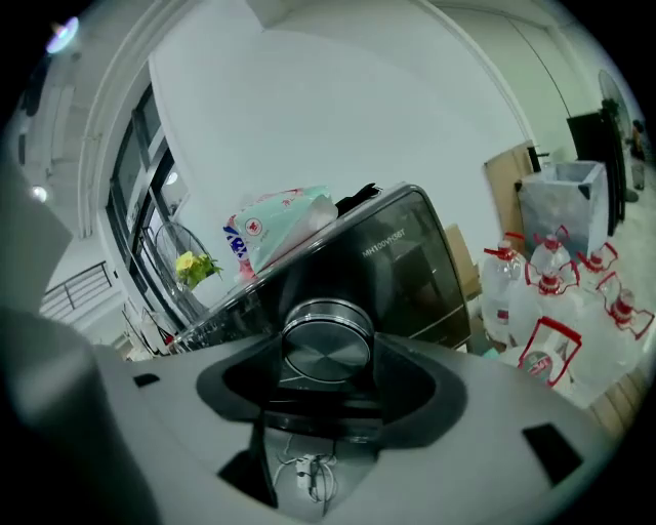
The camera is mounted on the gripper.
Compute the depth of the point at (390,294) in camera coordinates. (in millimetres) 97 millimetres
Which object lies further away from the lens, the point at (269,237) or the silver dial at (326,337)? The point at (269,237)
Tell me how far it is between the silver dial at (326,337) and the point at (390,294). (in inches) 1.9 inches
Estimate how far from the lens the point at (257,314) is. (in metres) 0.114 metres
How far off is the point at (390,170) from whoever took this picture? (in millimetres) 710 millimetres
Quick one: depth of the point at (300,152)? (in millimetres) 738 millimetres
